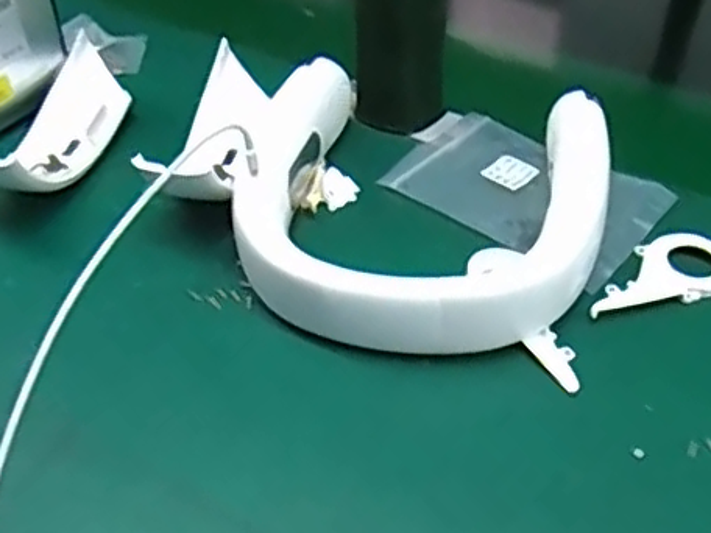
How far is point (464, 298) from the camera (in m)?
0.446
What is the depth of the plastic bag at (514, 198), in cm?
52.2
